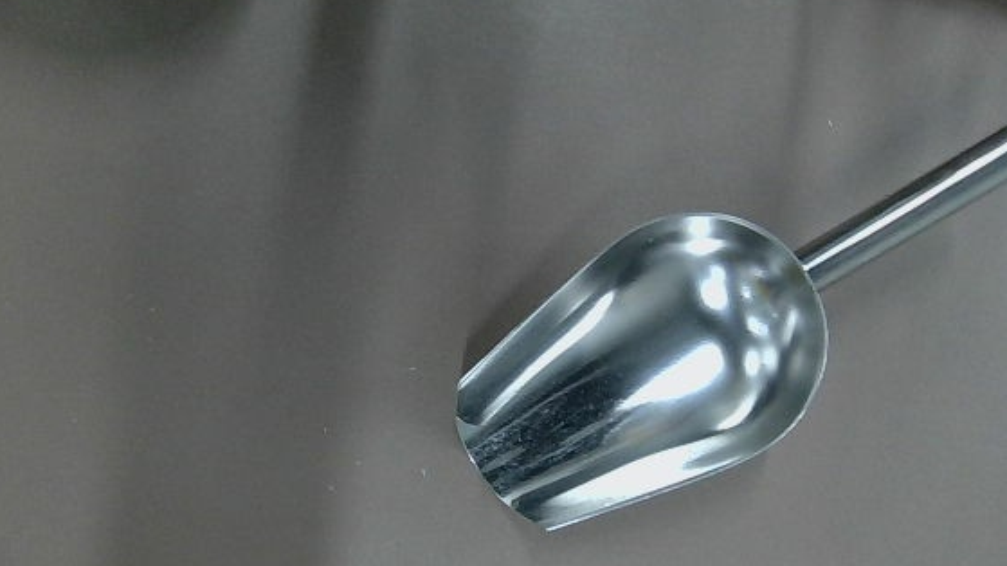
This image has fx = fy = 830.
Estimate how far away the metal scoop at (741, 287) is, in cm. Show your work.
Physical size ≈ 7.9 cm
Endpoints: (682, 215), (818, 381)
Size in pixels = √((818 - 682)² + (381 - 215)²) = 215 px
Distance from the camera = focal length · physical size / size in pixels = 830 · 7.9 / 215 = 30.5 cm
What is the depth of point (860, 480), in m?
0.357
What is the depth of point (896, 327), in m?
0.353
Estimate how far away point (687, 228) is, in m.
0.308
